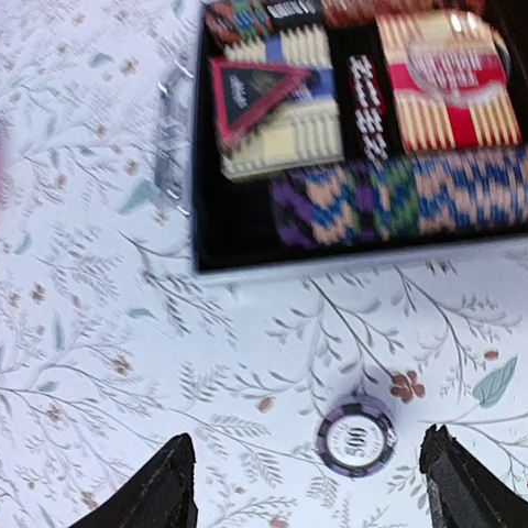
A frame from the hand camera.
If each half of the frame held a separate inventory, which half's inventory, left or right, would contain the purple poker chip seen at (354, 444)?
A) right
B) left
A
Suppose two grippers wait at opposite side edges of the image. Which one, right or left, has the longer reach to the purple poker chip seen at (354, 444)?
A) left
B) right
A
